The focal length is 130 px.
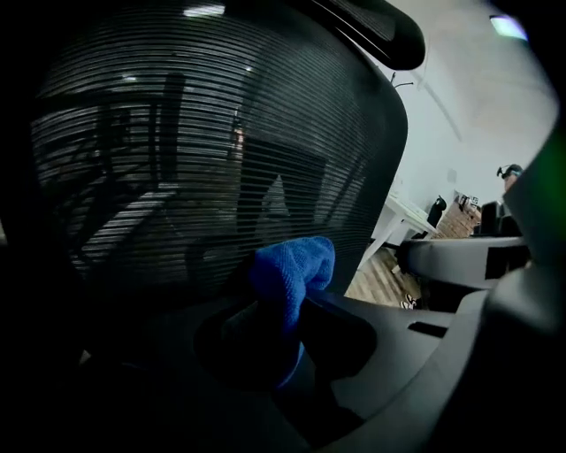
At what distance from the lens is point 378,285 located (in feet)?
3.804

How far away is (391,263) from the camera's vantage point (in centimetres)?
156.3

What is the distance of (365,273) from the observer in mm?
1240

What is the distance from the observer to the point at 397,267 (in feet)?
4.470

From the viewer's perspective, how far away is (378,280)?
1.220 metres

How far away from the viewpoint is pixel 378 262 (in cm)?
146.8

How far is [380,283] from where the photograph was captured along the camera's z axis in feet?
3.891
